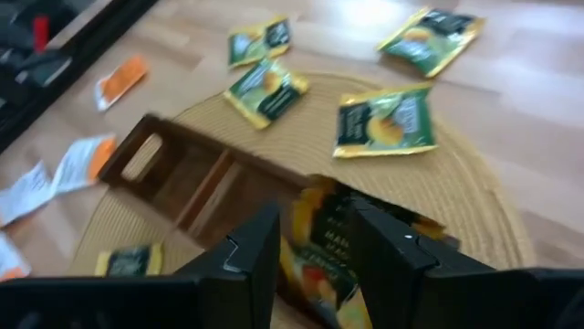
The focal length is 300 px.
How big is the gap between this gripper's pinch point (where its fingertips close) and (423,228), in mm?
56

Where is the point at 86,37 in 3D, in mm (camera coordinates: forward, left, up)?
(468, 325, 197)

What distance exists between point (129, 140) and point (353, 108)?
0.189 metres

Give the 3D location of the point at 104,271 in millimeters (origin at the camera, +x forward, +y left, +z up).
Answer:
(258, 163, -96)

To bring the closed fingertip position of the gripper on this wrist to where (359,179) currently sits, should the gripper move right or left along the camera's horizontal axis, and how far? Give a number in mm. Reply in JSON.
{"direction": "right", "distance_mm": 43}

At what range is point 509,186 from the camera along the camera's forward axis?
7.77 inches

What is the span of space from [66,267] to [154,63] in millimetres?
267

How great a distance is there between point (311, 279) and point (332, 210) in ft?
0.114

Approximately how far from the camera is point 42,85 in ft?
1.401

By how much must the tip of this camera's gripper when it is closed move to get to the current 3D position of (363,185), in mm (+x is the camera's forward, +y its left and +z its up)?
(118, -45, 0)

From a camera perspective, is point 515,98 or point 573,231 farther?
point 515,98

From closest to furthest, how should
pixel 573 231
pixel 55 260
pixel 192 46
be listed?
pixel 573 231
pixel 55 260
pixel 192 46

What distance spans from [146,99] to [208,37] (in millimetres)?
114

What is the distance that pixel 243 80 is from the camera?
0.317 m

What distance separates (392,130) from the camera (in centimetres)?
23.5

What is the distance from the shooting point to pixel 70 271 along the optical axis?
0.274 meters

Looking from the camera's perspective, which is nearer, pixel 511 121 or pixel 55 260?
pixel 511 121

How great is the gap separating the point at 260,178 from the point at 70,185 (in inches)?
9.49

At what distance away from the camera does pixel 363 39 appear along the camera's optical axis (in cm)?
30.4

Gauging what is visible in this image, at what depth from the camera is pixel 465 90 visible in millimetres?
241

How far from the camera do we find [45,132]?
40.5cm

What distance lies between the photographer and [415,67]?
267 millimetres

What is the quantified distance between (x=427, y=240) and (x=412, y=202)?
0.489 ft

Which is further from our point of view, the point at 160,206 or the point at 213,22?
the point at 213,22

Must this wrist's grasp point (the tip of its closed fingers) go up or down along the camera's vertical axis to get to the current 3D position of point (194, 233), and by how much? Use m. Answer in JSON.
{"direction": "down", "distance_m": 0.033}

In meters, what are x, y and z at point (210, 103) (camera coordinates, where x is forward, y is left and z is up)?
(0.327, 0.088, 0.064)

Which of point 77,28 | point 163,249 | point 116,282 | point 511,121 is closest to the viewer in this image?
point 116,282
